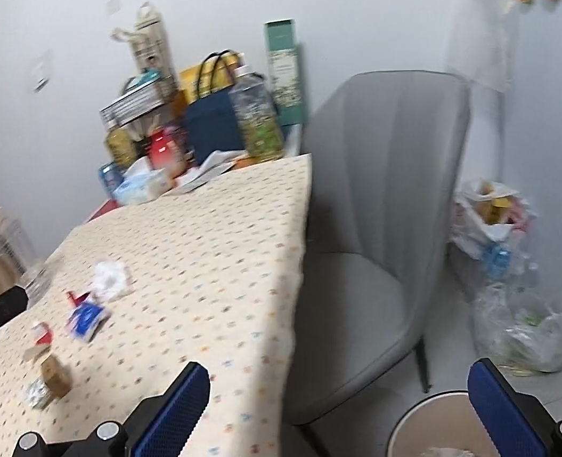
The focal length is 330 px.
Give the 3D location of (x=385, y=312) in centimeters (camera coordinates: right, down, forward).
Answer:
(22.0, 17.7, 65.5)

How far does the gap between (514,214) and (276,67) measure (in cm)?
95.4

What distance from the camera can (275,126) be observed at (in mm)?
736

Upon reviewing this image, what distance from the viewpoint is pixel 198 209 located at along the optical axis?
2.035ft

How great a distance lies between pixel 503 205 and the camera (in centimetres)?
96.8

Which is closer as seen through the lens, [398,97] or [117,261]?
[117,261]

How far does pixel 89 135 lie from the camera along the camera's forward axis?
1.20m

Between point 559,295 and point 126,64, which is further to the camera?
point 126,64

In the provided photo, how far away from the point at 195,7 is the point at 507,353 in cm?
154.2

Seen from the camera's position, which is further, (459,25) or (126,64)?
(126,64)

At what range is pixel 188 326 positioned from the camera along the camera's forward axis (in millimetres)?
344

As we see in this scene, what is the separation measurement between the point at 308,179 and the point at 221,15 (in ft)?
2.53

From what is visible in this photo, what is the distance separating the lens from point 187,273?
0.44m

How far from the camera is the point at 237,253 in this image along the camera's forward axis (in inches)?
17.31

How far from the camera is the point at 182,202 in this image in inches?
26.87

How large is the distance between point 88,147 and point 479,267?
1618mm

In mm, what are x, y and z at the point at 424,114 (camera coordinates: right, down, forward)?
(257, -219, 543)

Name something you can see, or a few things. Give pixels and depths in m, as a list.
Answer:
- blue wrapper [83,318]: 0.388 m
- grey chair [375,233]: 0.779 m
- tissue [110,279]: 0.461 m
